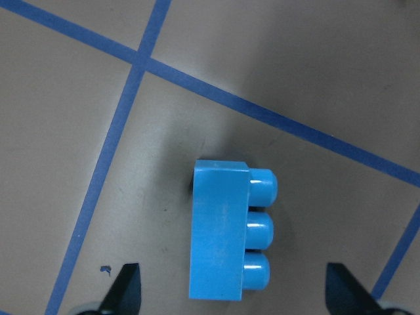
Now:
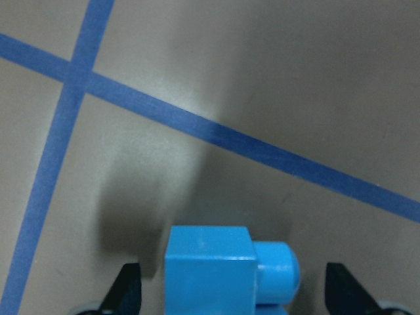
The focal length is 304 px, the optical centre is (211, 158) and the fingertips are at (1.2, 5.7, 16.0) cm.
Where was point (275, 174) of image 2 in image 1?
[265, 126]
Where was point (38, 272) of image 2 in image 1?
[107, 190]
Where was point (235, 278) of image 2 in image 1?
[236, 183]
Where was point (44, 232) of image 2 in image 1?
[114, 162]
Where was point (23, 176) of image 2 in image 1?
[102, 123]
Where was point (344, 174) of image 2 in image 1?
[309, 128]
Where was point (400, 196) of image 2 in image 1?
[347, 144]
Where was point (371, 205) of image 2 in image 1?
[327, 149]
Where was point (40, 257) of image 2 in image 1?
[109, 179]
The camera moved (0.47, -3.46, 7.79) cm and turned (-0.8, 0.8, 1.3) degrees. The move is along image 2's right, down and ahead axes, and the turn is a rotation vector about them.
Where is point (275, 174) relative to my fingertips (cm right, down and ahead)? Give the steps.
Match in image 1: (265, 126)
Lens distortion: small
Without the rotation = (265, 126) rotated by (0.8, -0.8, -1.3) degrees = (260, 121)
Disparity in y = 121 - 174 = -53 px
Pixels from centre = 121 - 158 = -37 px
Depth = (focal length * move down - pixels from centre * move ahead) / disparity = (304 * (-3.46) - (-37) * 7.79) / (-53) = (-1051.84 - (-288.23)) / (-53) = -763.61 / (-53) = 14.4 cm
Right of the camera = (x - centre x) * depth / focal length = (275 - 211) * 14.4 / 304 = 3.0 cm
Down from the camera = (y - centre y) * depth / focal length = (174 - 158) * 14.4 / 304 = 0.8 cm
Offset = (right, down, depth) - fingertips = (3.0, 0.8, 14.4) - (1.2, 5.7, 16.0) = (1.8, -4.9, -1.6) cm
Is that point where the fingertips would close? no
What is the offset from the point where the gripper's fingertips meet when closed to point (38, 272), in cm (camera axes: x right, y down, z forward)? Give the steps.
Match in image 1: (107, 190)
Lens distortion: small
Without the rotation = (107, 190) rotated by (0.8, -0.8, -1.3) degrees = (103, 188)
Disparity in y = 188 - 272 = -84 px
Pixels from centre = 188 - 158 = 30 px
Depth = (focal length * move down - pixels from centre * move ahead) / disparity = (304 * (-3.46) - 30 * 7.79) / (-84) = (-1051.84 - 233.7) / (-84) = -1285.54 / (-84) = 15.3 cm
Right of the camera = (x - centre x) * depth / focal length = (38 - 211) * 15.3 / 304 = -8.7 cm
Down from the camera = (y - centre y) * depth / focal length = (272 - 158) * 15.3 / 304 = 5.7 cm
Offset = (right, down, depth) - fingertips = (-8.7, 5.7, 15.3) - (1.2, 5.7, 16.0) = (-9.9, 0.0, -0.7) cm
Is that point where the fingertips would close? no
